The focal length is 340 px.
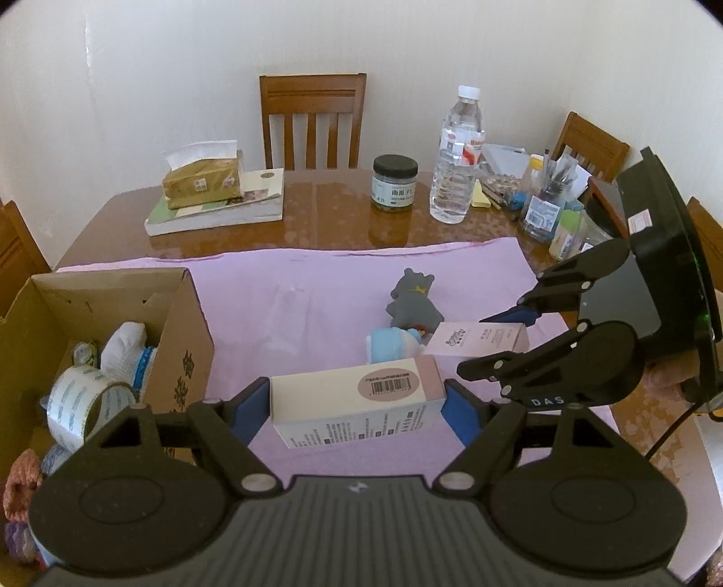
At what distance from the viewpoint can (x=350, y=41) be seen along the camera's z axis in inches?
37.12

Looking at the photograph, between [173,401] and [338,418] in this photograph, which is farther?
[173,401]

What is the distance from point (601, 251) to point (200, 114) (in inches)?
54.07

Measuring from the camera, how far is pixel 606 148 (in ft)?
2.992

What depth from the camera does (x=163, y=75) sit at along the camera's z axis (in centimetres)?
91.2

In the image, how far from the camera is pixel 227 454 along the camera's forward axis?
0.224 feet

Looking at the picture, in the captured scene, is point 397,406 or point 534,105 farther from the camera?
point 534,105

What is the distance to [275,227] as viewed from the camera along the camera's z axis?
0.495m

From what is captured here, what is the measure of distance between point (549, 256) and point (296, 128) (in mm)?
1036

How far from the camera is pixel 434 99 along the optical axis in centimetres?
111.9

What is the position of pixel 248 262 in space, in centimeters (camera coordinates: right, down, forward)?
(-14.3, -5.5, 42.7)

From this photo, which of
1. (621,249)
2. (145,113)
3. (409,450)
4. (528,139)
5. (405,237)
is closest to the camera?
(621,249)

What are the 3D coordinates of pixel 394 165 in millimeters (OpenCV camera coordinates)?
(58, -217, 497)

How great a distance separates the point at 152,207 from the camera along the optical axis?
0.547m

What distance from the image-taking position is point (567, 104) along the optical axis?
109.0 centimetres

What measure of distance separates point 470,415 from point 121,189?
1682 millimetres

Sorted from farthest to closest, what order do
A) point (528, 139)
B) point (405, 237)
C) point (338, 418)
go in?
1. point (528, 139)
2. point (405, 237)
3. point (338, 418)

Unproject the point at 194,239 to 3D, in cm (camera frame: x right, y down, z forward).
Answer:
(-25.2, -9.9, 47.3)

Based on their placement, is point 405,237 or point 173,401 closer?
point 173,401

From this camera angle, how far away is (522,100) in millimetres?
1105

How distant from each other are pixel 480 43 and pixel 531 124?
0.436 metres

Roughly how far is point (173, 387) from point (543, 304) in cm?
28.3

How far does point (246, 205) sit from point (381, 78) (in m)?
0.930
